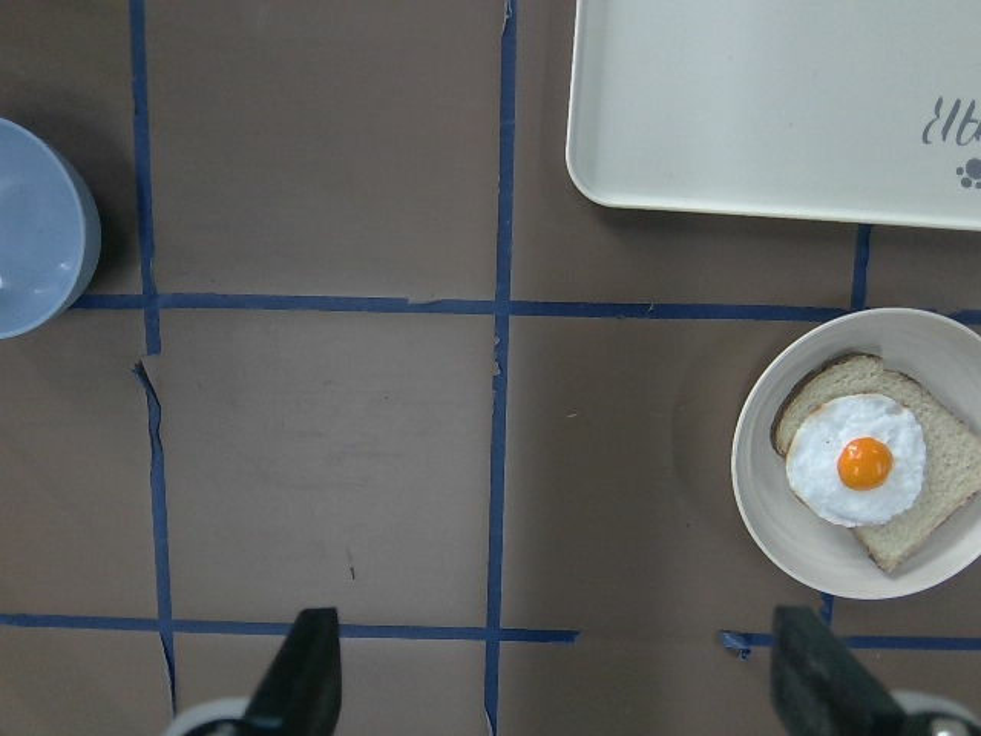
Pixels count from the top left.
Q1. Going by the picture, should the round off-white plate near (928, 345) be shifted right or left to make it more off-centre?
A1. Right.

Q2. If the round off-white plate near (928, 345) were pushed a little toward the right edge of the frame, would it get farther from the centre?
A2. Yes.

